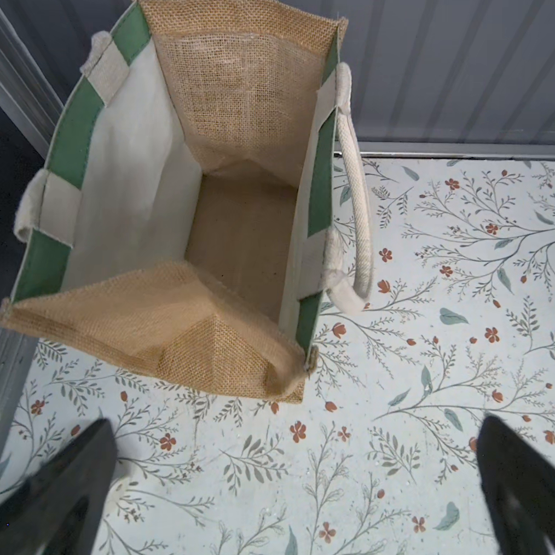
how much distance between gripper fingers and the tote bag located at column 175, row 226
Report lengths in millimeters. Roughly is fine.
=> 368 mm
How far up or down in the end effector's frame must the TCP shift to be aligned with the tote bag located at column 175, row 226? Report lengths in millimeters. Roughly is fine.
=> down by 106 mm
